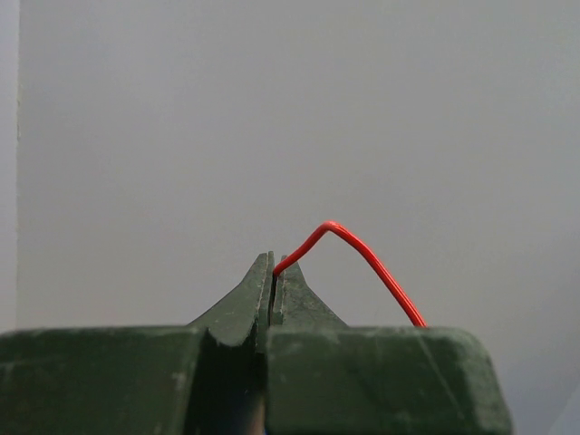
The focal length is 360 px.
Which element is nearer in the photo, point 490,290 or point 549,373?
point 490,290

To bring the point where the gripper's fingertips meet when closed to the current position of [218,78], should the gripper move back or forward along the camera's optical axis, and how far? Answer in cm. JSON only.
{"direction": "forward", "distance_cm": 37.9}

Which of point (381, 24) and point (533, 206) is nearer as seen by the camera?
point (381, 24)

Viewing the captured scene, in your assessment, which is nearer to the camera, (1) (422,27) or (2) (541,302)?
(1) (422,27)

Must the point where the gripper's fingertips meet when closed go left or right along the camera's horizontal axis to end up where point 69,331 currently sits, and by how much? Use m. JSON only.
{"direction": "left", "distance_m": 0.016}

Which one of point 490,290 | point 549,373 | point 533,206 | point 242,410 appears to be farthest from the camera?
point 549,373

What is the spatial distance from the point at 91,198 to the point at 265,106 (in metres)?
0.318

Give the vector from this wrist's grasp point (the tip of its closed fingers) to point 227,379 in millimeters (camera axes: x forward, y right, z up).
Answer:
(-98, -4, -6)

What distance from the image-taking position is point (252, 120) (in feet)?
1.818

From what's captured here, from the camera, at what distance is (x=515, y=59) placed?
22.16 inches

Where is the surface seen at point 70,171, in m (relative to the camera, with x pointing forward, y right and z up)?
(0.555, -0.351, 0.080)

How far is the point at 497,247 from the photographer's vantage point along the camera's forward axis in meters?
0.675

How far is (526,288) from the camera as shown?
28.03 inches

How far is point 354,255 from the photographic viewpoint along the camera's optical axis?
65.2 cm

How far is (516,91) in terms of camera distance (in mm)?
580

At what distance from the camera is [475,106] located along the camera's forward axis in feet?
1.907

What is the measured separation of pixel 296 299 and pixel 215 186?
512 mm

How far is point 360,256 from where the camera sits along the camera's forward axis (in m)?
0.654

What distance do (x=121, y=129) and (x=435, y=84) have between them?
496 mm

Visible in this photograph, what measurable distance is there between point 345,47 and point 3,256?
629 millimetres

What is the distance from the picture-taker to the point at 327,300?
2.226ft

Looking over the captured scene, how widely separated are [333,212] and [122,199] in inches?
13.91

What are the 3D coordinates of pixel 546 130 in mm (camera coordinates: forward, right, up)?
(608, 441, 160)

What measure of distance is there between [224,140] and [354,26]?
0.853 feet

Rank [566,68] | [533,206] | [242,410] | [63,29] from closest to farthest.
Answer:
[242,410] < [63,29] < [566,68] < [533,206]

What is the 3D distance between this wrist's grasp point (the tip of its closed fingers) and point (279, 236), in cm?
47.6

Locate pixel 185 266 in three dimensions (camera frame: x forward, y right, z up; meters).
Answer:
(0.629, -0.191, -0.079)
